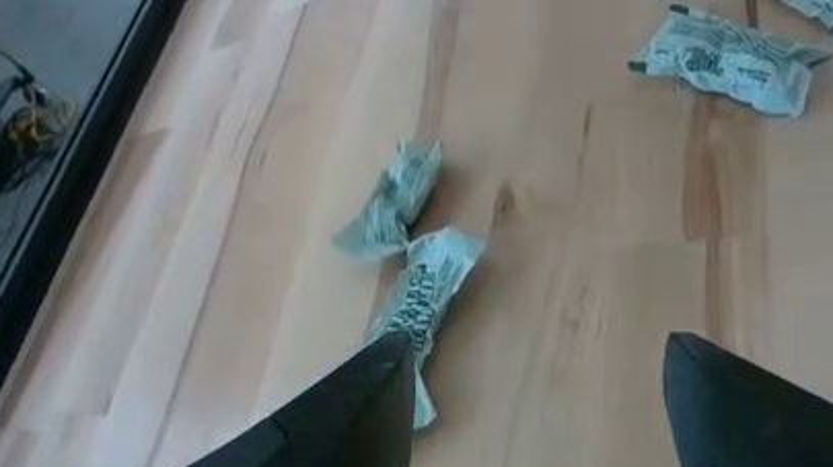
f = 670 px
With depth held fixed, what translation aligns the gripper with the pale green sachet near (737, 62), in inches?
3 inches to the right, then 2 inches up
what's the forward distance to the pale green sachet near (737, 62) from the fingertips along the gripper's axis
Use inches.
4 inches
